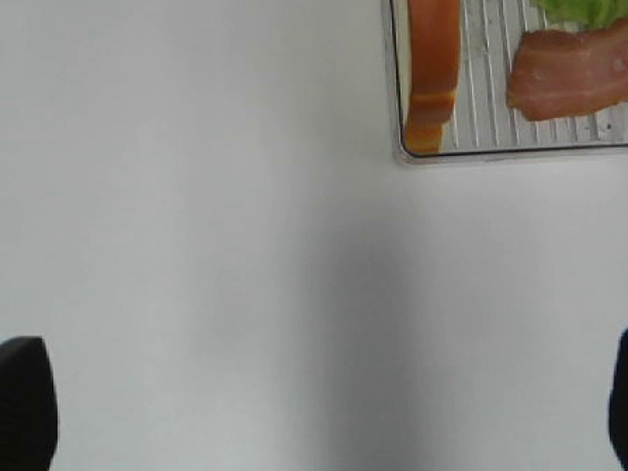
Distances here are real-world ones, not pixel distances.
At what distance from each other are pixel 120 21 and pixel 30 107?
6.4 centimetres

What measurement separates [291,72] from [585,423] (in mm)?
237

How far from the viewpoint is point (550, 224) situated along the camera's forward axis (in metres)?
0.367

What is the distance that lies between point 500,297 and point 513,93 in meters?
0.109

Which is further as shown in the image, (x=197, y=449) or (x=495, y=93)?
(x=495, y=93)

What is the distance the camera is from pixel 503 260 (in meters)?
0.364

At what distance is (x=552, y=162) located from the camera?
1.215ft

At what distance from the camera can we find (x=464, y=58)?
37.3cm

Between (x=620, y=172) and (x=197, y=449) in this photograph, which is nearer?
(x=197, y=449)

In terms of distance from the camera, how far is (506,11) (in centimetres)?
37.6

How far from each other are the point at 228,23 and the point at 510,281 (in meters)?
0.203

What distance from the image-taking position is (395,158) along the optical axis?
36.6 centimetres

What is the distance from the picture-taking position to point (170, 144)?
0.361 m

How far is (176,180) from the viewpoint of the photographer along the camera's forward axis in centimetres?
35.9

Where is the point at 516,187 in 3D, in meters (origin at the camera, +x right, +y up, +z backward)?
(0.108, 0.026, -0.368)

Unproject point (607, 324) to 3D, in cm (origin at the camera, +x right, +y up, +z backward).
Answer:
(15.4, -4.6, -36.4)

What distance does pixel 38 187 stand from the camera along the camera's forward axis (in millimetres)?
356

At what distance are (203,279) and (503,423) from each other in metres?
0.169

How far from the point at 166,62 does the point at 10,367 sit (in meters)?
0.282

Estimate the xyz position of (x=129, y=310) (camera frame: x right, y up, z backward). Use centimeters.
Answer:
(-9.2, -3.7, -35.3)
